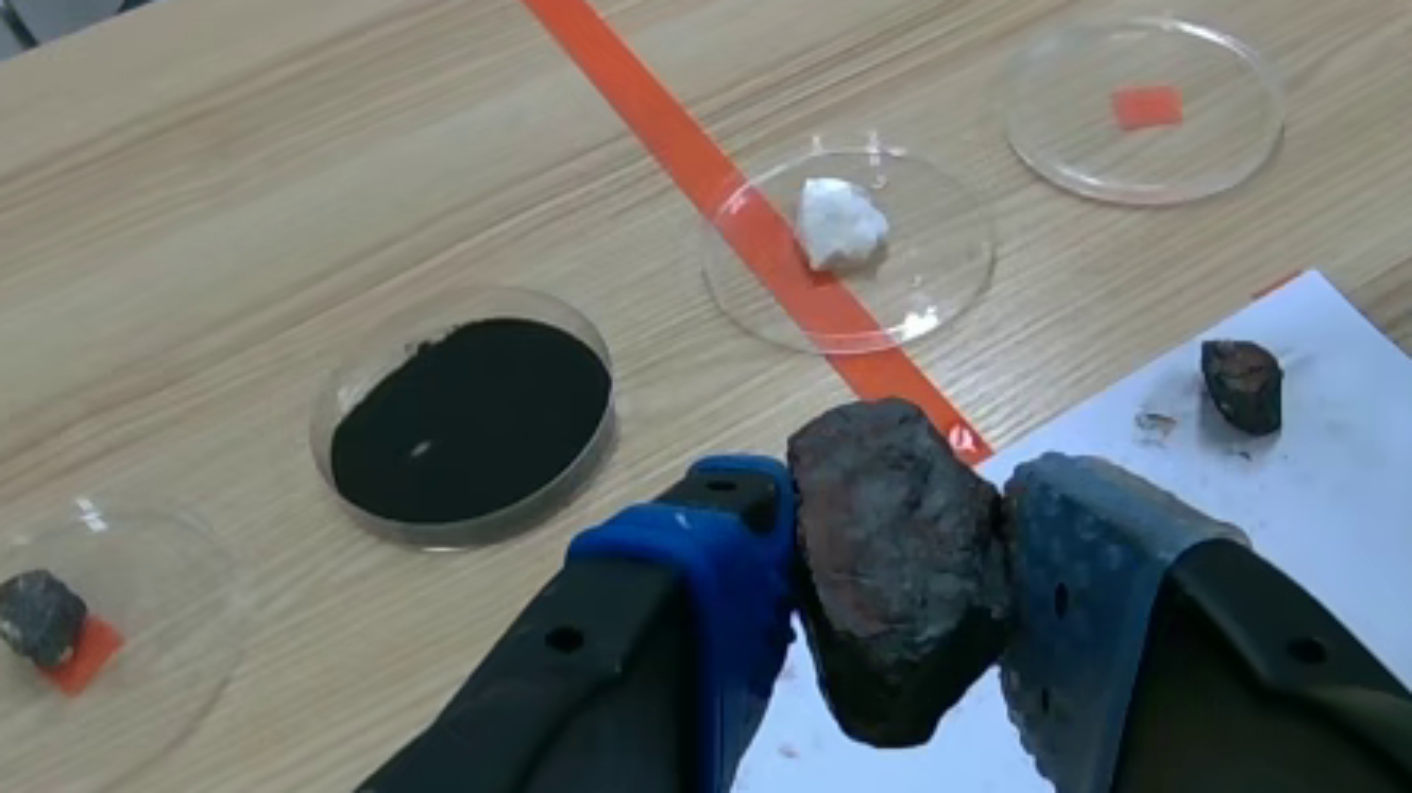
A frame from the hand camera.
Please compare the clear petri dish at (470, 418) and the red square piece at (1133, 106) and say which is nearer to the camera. the clear petri dish
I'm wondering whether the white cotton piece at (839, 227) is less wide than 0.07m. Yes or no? yes
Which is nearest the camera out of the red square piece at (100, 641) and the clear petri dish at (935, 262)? the red square piece
